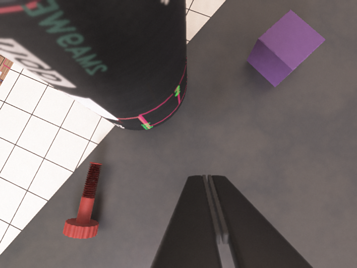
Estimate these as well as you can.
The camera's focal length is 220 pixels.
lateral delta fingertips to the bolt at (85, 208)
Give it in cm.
About 6.9 centimeters left.

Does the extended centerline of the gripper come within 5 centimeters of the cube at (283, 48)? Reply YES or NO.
NO

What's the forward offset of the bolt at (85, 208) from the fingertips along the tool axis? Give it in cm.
Roughly 1.2 centimeters.

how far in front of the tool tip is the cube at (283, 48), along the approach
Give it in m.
0.036 meters ahead.

